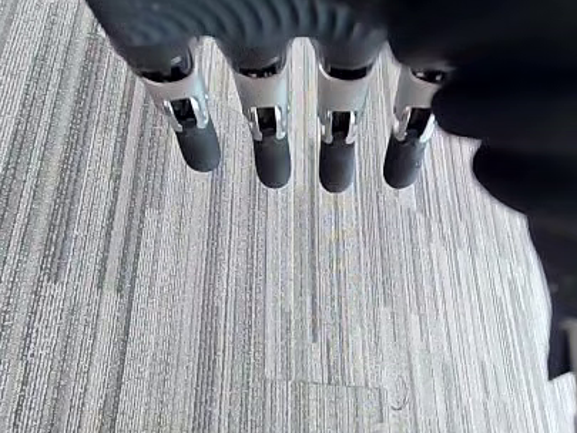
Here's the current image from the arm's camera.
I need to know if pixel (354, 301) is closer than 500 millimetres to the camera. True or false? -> False
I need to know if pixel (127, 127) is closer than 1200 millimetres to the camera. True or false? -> True
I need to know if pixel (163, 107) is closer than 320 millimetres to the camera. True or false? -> True
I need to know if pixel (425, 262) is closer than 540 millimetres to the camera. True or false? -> False
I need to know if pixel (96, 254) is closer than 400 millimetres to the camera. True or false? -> False
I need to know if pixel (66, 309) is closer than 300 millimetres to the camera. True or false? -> False
